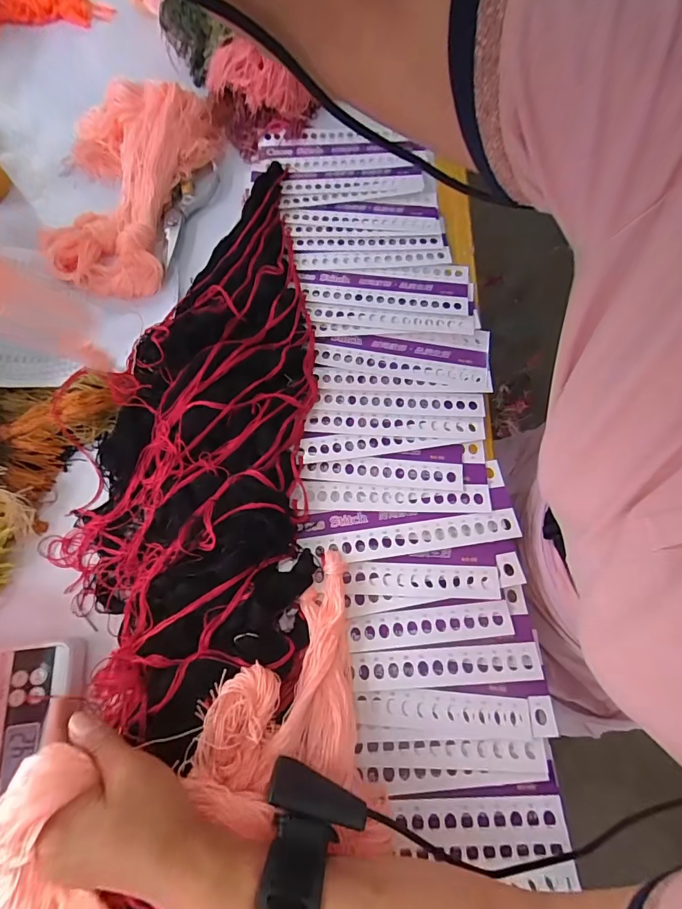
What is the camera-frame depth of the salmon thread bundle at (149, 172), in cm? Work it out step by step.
Opposite edges: (175, 82), (81, 289)
Real size across the view ≈ 29.9 cm
Size in pixels = √((175 - 81)² + (289 - 82)²) = 227 px
Focal length ≈ 420 px
Depth = focal length · real size / size in pixels = 420 · 29.9 / 227 = 55.3 cm
